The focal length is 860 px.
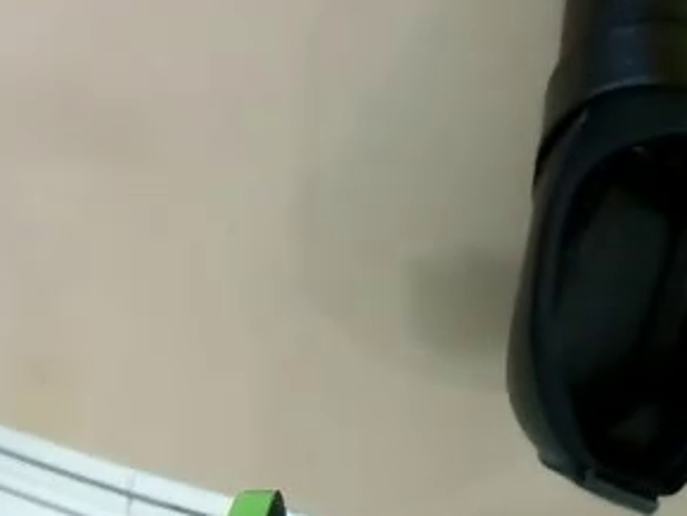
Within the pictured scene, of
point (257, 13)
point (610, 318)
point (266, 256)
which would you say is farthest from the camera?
point (266, 256)

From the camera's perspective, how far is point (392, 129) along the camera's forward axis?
312 millimetres

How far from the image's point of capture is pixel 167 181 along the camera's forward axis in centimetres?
33.4

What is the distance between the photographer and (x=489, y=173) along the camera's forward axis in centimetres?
31.0

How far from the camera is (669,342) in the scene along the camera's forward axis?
10.21 inches

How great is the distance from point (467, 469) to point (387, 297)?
8.0cm

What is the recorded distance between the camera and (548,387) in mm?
238

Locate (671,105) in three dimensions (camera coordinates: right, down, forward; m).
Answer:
(0.080, -0.038, 0.200)

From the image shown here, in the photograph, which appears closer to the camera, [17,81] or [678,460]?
[678,460]

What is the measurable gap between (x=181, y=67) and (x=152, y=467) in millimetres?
172

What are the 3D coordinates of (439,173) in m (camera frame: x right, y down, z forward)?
(0.035, -0.031, 0.313)

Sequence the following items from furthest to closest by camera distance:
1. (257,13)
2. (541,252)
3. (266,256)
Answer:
(266,256) > (257,13) > (541,252)

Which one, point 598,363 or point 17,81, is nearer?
point 598,363

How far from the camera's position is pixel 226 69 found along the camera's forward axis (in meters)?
0.318

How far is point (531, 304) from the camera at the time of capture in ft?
0.780

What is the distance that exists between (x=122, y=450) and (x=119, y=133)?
138 mm

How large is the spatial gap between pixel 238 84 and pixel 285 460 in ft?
0.505

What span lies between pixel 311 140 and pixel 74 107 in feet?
0.326

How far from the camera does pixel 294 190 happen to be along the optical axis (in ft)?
1.066

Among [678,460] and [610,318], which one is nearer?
[678,460]

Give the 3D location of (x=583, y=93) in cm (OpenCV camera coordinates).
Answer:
(6.2, -4.4, 21.7)

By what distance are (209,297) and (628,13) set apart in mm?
198

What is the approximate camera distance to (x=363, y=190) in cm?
32.0
